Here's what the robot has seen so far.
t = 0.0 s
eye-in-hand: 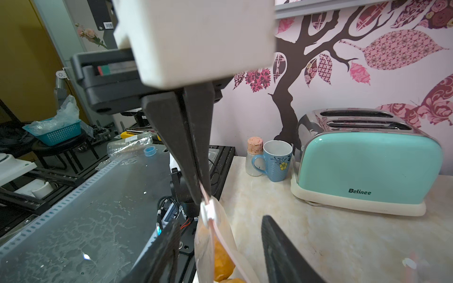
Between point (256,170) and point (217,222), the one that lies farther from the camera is point (256,170).
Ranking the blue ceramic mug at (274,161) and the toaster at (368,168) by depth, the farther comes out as the blue ceramic mug.
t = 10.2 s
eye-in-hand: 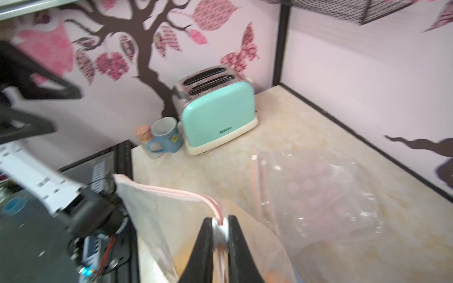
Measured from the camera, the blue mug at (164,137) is 499 millimetres away.
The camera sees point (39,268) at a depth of 390 millimetres.
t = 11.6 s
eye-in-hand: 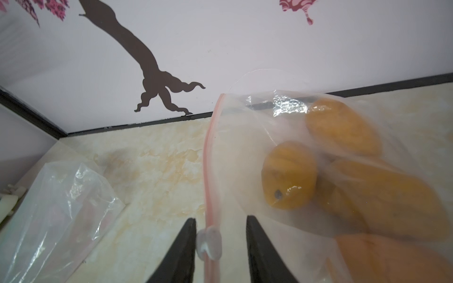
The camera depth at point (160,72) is 375 millimetres.
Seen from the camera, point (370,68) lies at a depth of 274 millimetres.
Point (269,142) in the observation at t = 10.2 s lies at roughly 544 millimetres from the camera.
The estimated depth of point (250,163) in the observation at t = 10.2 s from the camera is 502 millimetres.
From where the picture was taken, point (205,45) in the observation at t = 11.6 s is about 311 millimetres away.
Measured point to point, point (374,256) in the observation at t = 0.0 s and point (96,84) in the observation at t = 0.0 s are 494 millimetres apart.
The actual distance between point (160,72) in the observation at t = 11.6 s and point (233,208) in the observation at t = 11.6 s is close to 322 millimetres.
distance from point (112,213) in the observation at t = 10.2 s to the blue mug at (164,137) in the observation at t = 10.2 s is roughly 224 millimetres
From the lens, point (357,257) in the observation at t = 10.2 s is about 324 millimetres away.
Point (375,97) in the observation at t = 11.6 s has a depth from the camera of 249 millimetres.
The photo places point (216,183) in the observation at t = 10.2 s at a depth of 476 millimetres.
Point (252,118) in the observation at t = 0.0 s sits 615 millimetres from the camera.
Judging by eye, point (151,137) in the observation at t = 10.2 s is 514 millimetres from the camera.
